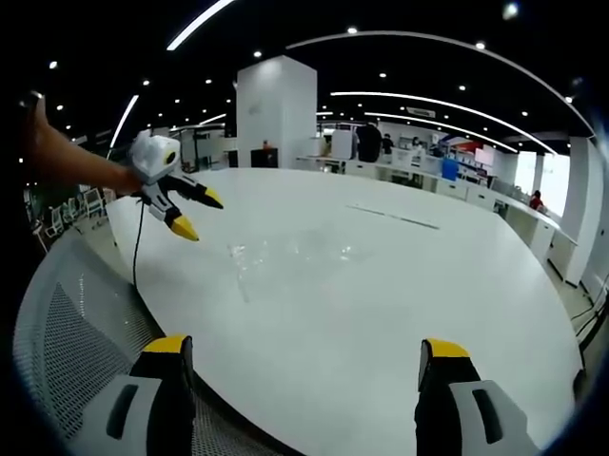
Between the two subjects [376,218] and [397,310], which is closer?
[397,310]

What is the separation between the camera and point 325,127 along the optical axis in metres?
5.15

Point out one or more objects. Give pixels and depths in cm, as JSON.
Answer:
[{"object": "bag", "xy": [289, 257], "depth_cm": 35.2}]

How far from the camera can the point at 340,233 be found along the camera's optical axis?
17.40 inches

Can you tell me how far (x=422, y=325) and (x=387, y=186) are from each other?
0.88 meters

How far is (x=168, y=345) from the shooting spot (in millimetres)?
73

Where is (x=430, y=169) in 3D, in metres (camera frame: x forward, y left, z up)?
(2.060, -1.590, 0.960)

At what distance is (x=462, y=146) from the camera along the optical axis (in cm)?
431.7

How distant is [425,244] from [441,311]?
0.691ft

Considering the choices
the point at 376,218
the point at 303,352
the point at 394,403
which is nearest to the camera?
the point at 394,403

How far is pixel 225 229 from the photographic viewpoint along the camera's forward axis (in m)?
0.46

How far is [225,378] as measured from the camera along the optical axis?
0.508ft

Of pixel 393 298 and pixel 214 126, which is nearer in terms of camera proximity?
pixel 393 298

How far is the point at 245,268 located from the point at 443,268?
361 mm

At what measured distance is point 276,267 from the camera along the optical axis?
325 mm

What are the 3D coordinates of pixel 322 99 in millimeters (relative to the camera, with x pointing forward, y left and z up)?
(4370, -466, 3937)

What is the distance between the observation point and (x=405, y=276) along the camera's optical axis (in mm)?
300

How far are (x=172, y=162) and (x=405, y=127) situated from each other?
6.59 m
